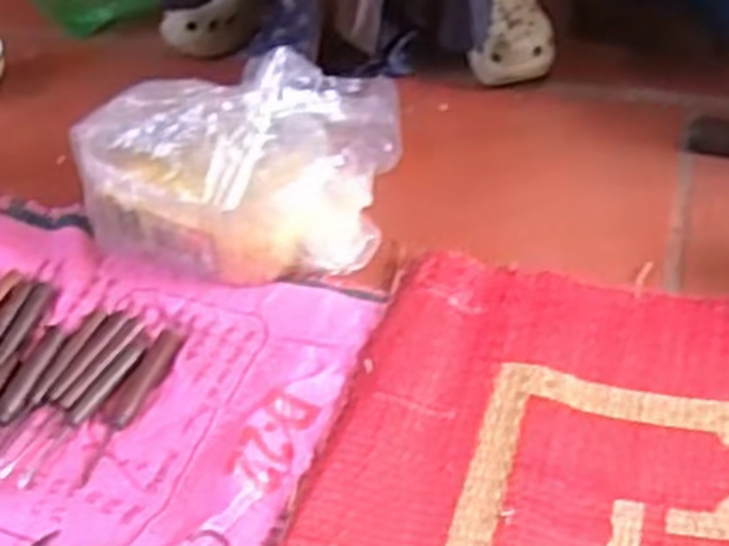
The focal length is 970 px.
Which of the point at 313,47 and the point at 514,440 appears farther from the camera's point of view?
the point at 313,47

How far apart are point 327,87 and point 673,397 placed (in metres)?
0.447

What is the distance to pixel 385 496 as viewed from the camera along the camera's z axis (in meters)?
0.750

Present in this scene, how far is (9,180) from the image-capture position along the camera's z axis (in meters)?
1.071

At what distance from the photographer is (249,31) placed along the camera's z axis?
4.107ft

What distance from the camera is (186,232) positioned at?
3.009ft

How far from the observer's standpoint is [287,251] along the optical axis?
930 millimetres

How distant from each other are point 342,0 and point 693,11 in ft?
1.360

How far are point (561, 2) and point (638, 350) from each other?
1.891 ft

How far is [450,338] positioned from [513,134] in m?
0.356

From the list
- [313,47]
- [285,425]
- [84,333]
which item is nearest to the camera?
[285,425]

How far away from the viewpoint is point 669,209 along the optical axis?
1008mm

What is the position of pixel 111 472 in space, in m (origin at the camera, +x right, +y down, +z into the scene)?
(-0.208, 0.164, 0.774)

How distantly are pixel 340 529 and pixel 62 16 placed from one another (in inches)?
33.82

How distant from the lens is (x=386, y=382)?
2.730ft

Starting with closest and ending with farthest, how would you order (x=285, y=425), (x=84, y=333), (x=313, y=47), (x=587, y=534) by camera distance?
(x=587, y=534) < (x=285, y=425) < (x=84, y=333) < (x=313, y=47)

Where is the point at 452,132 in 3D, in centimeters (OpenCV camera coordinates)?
(10.1, -16.2, 114.8)

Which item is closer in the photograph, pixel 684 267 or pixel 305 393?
pixel 305 393

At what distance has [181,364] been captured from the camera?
0.860 metres

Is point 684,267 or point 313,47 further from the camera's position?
point 313,47

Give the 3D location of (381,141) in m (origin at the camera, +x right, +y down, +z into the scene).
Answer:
(0.016, -0.131, 0.981)

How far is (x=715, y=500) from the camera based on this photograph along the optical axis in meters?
0.751

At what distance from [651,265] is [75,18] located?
2.634 feet
